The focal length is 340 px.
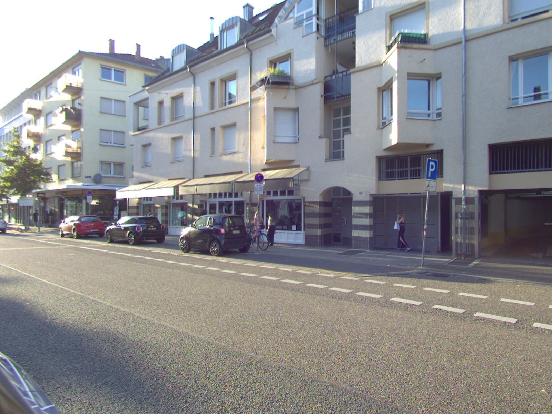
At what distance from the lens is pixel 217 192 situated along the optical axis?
18146 mm

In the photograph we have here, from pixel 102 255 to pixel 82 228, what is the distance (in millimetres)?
10373

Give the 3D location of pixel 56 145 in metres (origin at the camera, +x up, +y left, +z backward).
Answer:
(6.51, 23.73, -38.49)

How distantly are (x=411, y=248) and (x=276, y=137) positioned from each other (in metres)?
7.93

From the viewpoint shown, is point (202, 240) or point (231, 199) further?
point (231, 199)

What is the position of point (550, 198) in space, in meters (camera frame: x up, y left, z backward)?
(0.52, -17.22, -20.76)

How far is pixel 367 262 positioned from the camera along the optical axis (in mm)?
11148

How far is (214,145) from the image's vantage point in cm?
2092

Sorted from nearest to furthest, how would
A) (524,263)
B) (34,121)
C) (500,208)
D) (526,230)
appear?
1. (524,263)
2. (500,208)
3. (526,230)
4. (34,121)

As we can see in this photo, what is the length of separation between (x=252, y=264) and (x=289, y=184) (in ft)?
16.5

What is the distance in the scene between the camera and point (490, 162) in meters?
11.2

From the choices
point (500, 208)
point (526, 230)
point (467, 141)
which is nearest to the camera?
point (467, 141)

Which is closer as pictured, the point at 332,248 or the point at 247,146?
the point at 332,248

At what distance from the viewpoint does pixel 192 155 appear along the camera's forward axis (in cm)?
2182

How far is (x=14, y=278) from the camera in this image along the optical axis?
8.08 metres

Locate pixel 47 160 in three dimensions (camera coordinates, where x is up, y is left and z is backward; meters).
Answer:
(5.17, 25.88, -40.38)

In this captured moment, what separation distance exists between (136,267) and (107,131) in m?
29.4

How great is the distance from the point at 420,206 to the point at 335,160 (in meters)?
4.01

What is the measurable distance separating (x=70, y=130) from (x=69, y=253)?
27.1 m

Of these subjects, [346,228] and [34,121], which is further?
[34,121]

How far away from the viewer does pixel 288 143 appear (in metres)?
16.5

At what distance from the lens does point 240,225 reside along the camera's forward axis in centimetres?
1377

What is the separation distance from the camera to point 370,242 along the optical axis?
13.9m
